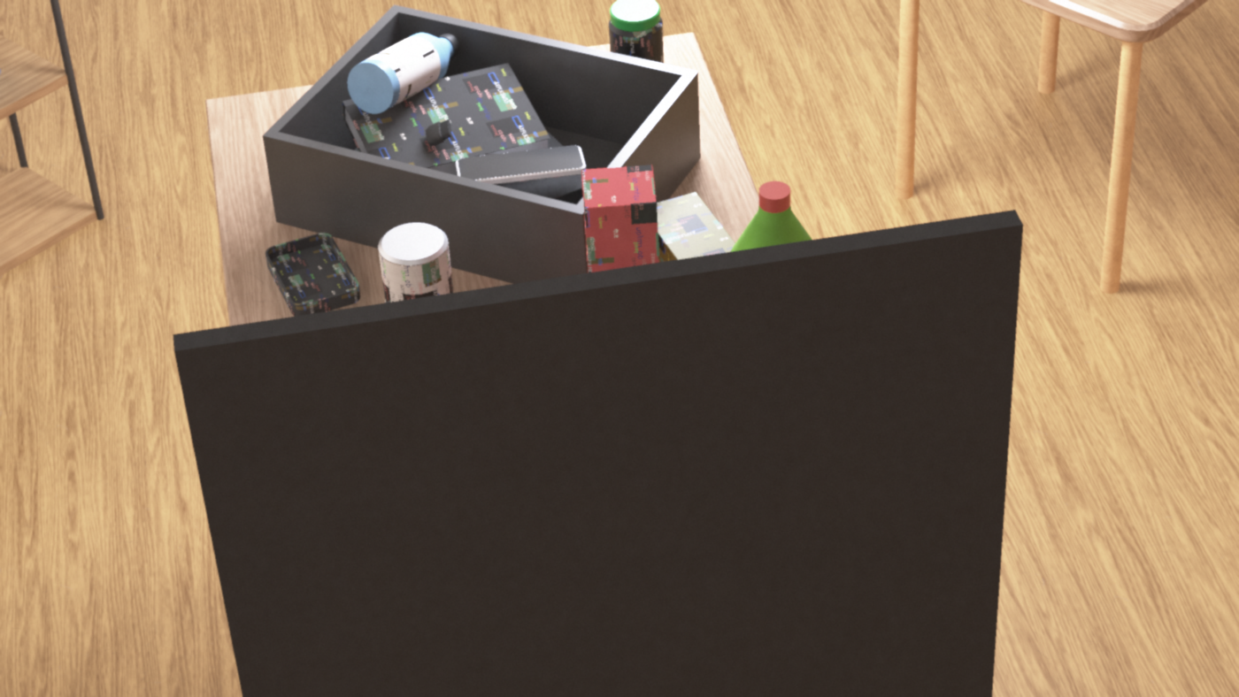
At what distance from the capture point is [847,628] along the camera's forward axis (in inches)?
84.97

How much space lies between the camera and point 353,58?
299.8 cm

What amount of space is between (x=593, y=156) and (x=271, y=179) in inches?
15.02

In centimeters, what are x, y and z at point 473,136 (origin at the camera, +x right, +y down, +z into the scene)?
(-16.7, -24.1, 292.4)

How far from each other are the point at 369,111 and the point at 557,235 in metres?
0.30

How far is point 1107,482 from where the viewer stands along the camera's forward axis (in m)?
3.46

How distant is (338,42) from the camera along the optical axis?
174.14 inches

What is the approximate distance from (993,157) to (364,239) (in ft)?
4.81

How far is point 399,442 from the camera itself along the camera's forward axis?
6.378 ft

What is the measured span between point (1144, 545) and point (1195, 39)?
4.111ft

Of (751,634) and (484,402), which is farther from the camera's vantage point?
(751,634)

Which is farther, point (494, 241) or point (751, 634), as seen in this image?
point (494, 241)

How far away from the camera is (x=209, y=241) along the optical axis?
3984 mm

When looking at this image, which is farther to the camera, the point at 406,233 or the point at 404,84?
the point at 404,84

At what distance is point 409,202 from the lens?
2837 mm

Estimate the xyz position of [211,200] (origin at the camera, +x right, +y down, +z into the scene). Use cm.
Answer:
(-64.7, -23.5, 407.1)

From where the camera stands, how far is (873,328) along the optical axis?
77.19 inches

